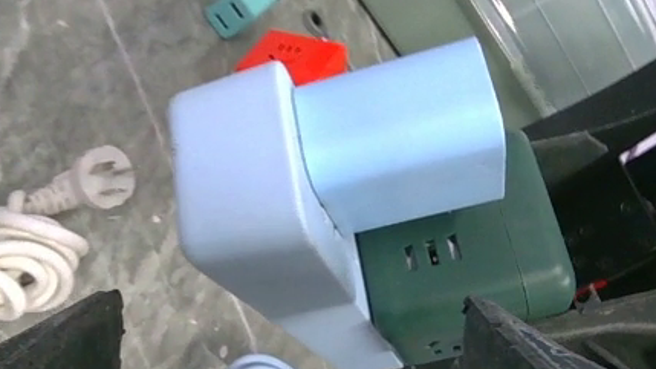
Question: Filling the blank in 'the dark green socket cube @ (483,250) is to the ___ of the little teal block @ (245,3)', which word makes it true, right or left?
Answer: right

Question: If the photo is rotated 180 degrees, on which side of the red block @ (312,57) does the dark green socket cube @ (483,250) appear, left or right?
Answer: left

